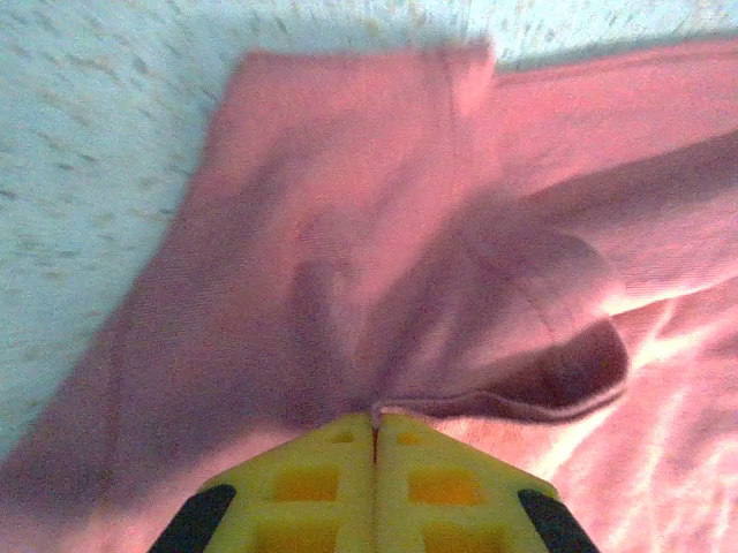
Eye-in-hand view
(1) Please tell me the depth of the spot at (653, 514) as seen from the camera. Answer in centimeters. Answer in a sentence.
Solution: Relative to the camera, the spot at (653, 514) sits at a depth of 17 centimeters.
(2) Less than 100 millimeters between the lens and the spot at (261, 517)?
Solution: yes
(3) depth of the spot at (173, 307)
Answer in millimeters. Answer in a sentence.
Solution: Along the camera's viewing axis, the spot at (173, 307) is 116 millimeters out.
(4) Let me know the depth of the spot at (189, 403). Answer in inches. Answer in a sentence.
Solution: The spot at (189, 403) appears at a camera distance of 5 inches.
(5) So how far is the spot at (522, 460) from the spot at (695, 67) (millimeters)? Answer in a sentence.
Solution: The real-world distance between the spot at (522, 460) and the spot at (695, 67) is approximately 155 millimeters.
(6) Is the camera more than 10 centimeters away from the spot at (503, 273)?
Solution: yes
